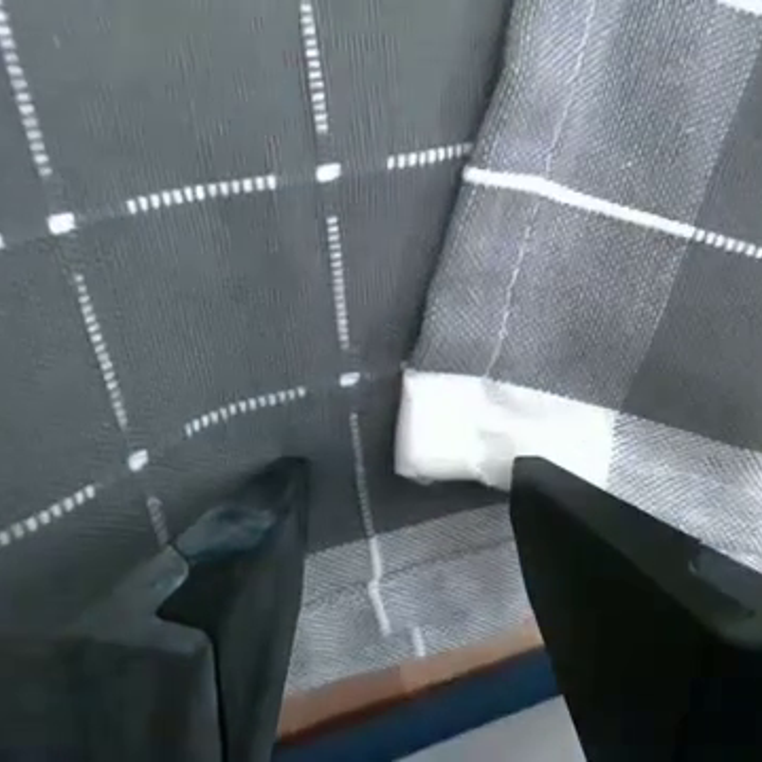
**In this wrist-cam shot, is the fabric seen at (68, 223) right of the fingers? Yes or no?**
No

